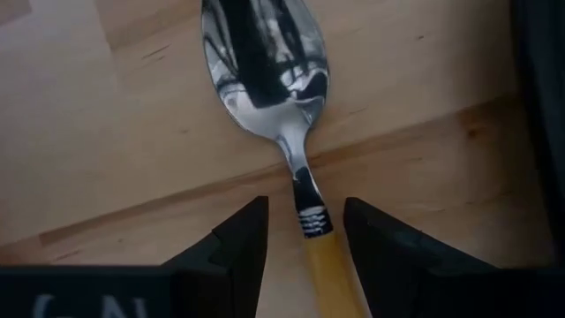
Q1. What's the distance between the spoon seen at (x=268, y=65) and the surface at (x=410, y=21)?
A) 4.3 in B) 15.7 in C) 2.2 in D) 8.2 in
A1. C) 2.2 in

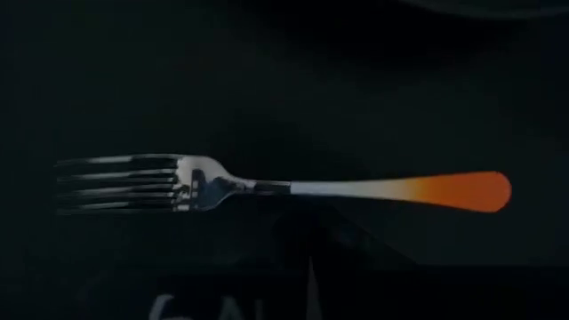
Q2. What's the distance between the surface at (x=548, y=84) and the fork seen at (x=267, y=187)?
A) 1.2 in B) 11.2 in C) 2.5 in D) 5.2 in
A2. D) 5.2 in

